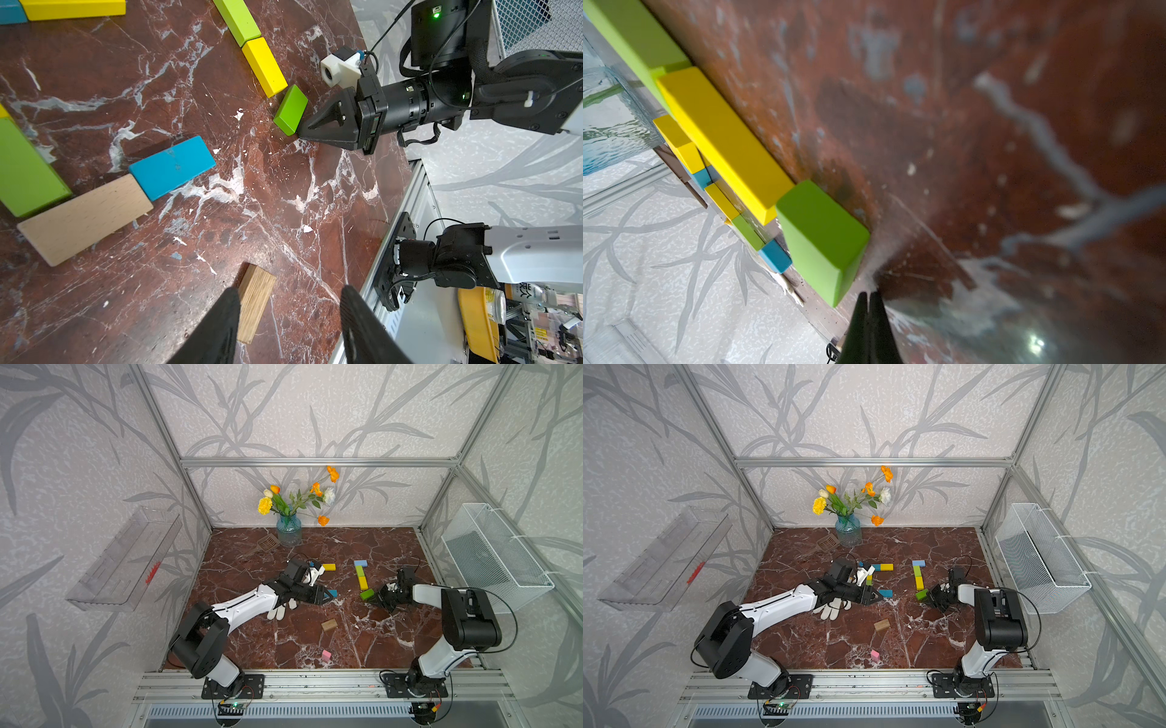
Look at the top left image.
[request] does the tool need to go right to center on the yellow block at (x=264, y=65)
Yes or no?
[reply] No.
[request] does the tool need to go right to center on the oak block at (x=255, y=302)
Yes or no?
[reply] No.
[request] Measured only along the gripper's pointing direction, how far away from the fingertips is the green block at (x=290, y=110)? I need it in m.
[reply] 0.214 m.
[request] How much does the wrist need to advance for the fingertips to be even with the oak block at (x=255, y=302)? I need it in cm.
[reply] 6.6 cm.
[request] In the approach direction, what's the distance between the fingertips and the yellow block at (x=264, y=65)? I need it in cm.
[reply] 21.7 cm.
